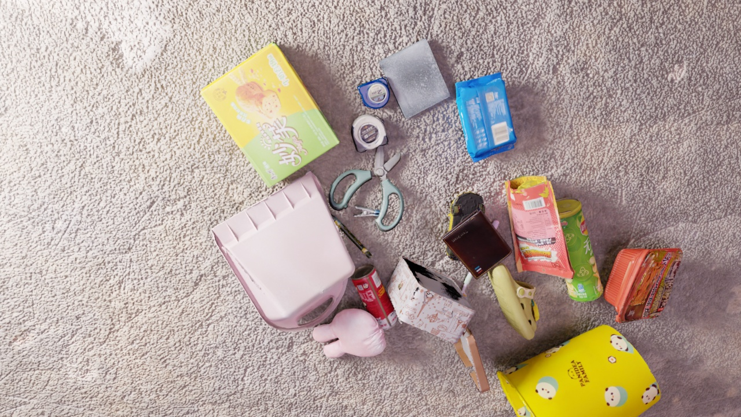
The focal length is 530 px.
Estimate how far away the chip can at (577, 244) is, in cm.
110.3
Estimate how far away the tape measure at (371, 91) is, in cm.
98.6
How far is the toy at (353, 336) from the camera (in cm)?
109.8
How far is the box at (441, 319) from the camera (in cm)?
105.7
